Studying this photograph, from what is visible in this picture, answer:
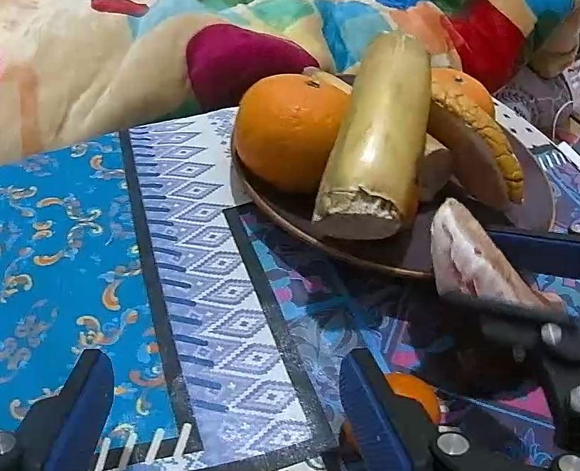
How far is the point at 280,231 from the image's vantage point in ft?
0.71

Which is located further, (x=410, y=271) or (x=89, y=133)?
(x=89, y=133)

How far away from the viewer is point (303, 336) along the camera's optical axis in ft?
0.58

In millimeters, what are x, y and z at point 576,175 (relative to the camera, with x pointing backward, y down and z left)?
(-287, -47, -227)

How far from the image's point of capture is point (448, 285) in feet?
0.49

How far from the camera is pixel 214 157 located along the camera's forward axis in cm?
25.4

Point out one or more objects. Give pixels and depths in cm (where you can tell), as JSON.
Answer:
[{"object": "small orange", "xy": [417, 391]}, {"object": "colourful blanket", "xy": [84, 22], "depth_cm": 44.0}]

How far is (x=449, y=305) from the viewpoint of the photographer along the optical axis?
0.15 meters

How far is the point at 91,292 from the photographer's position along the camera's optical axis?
0.594 feet

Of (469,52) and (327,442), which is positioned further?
(469,52)

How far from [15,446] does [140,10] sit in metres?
0.59

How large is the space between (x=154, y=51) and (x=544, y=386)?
1.411 ft

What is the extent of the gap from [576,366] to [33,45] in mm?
548

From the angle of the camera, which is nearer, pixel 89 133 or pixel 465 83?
pixel 465 83

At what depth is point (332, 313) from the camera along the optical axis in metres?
0.18

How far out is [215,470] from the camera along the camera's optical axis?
133 mm

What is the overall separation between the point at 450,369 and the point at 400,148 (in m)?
0.09

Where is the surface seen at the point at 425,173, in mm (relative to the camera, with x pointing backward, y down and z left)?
(-218, -32, -71)
